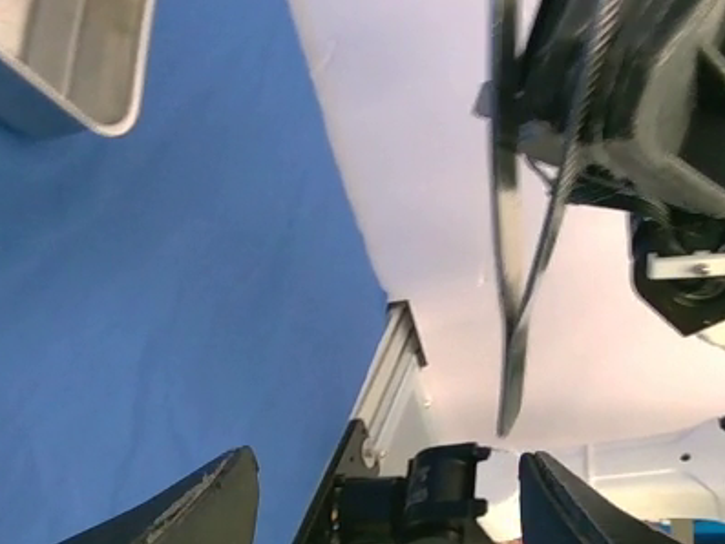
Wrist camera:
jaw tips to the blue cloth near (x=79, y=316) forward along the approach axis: 18 centimeters
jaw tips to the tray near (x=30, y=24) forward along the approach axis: 28 centimeters
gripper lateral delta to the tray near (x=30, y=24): Left 19 centimeters
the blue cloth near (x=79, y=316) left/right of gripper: Left
